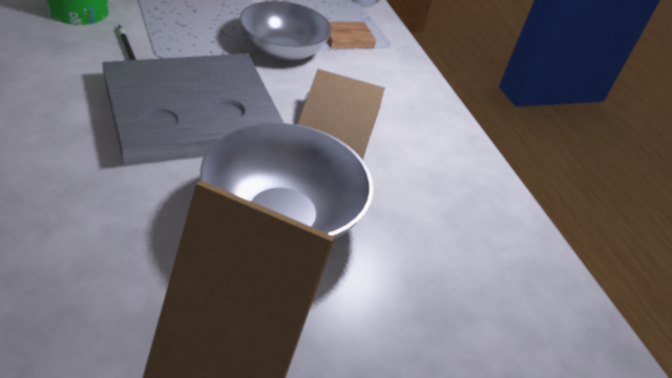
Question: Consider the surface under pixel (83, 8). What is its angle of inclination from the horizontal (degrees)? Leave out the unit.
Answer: 88

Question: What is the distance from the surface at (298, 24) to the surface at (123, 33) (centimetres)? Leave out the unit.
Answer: 27.9

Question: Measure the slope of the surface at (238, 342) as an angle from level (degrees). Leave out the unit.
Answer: 64

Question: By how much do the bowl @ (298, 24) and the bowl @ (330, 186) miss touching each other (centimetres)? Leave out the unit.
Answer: 20.2

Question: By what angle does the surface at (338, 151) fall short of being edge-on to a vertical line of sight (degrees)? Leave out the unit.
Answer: 20

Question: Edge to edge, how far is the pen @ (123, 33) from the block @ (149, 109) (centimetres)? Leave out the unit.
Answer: 2.1

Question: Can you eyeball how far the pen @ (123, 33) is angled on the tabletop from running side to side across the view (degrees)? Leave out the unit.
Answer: 65

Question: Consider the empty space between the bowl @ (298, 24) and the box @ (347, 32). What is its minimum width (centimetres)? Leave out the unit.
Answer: 2.1

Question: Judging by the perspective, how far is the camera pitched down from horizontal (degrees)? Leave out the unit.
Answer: 42

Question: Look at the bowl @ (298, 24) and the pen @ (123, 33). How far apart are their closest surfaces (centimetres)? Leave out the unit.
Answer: 16.5

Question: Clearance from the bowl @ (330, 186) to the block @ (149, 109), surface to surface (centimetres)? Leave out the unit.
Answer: 3.2

